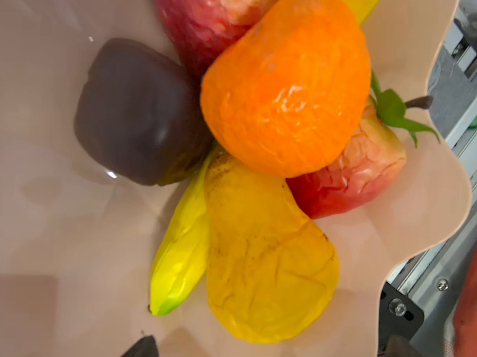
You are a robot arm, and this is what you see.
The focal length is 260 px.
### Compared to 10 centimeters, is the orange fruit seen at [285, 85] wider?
No.

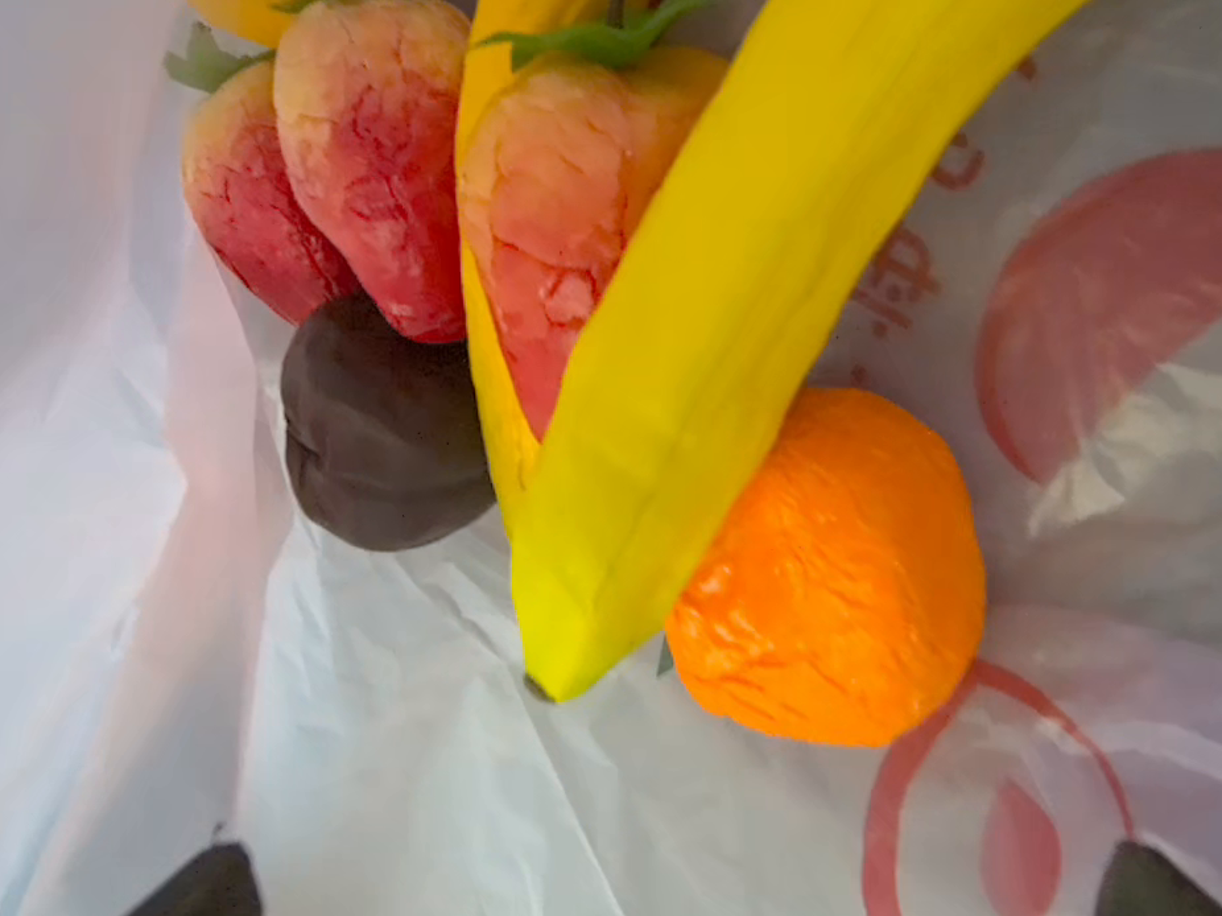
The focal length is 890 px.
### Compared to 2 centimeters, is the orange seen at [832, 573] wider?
Yes.

